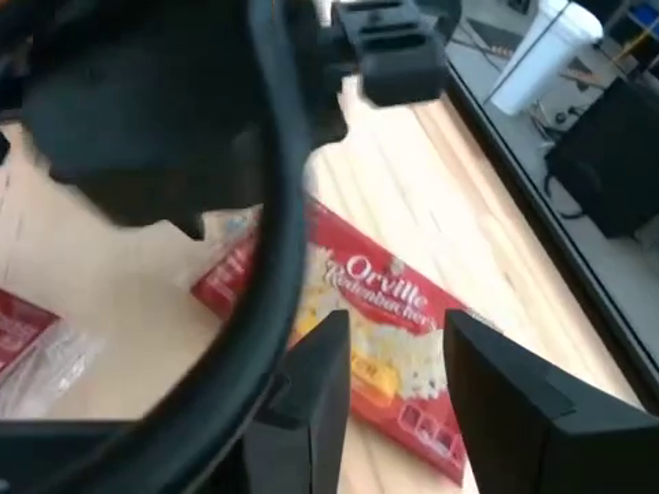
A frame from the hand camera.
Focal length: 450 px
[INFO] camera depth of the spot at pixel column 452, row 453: 9 inches
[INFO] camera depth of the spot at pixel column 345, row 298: 10 inches
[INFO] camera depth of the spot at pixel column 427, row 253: 13 inches
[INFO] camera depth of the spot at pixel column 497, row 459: 3 inches
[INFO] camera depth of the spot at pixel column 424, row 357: 10 inches
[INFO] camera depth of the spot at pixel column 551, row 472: 2 inches
